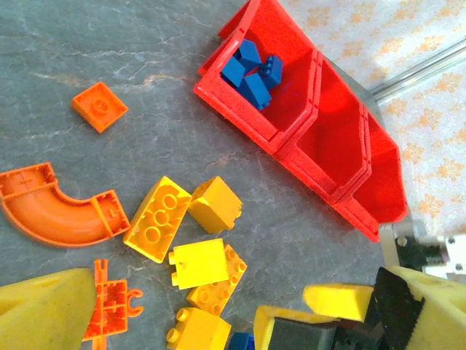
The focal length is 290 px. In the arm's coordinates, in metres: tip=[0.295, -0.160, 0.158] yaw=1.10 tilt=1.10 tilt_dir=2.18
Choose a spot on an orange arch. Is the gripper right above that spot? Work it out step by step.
Orange arch: pixel (59, 208)
Spot straight below the gripper: (88, 299)
Error right in the picture ~ -0.033 m
Error up in the picture ~ 0.055 m
Picture right, in the arm's axes = (cos(yaw), sin(yaw)) = (cos(1.10), sin(1.10)) = (0.454, 0.891)
Picture up, in the arm's axes = (-sin(yaw), cos(yaw)) = (-0.891, 0.454)
Move = error right * picture right + error up * picture up = -0.033 * (0.454, 0.891) + 0.055 * (-0.891, 0.454) = (-0.064, -0.004) m
Target = tip + move = (0.295, -0.160) + (-0.064, -0.004) = (0.231, -0.164) m
Distance to move = sqrt((-0.064)**2 + (-0.004)**2) = 0.064 m
Lined up (within 0.02 m)? 0.064 >= 0.02, so no
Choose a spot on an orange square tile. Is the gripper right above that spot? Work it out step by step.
Orange square tile: pixel (99, 107)
Spot straight below the gripper: (88, 299)
Error right in the picture ~ -0.023 m, after correcting for the viewing angle (in raw pixels, the point is right of the landing spot)
Error up in the picture ~ 0.145 m
Picture right, in the arm's axes = (cos(yaw), sin(yaw)) = (cos(1.10), sin(1.10)) = (0.454, 0.891)
Picture up, in the arm's axes = (-sin(yaw), cos(yaw)) = (-0.891, 0.454)
Move = error right * picture right + error up * picture up = -0.023 * (0.454, 0.891) + 0.145 * (-0.891, 0.454) = (-0.140, 0.045) m
Target = tip + move = (0.295, -0.160) + (-0.140, 0.045) = (0.155, -0.115) m
Distance to move = sqrt((-0.140)**2 + 0.045**2) = 0.147 m
Lined up (within 0.02 m)? 0.147 >= 0.02, so no
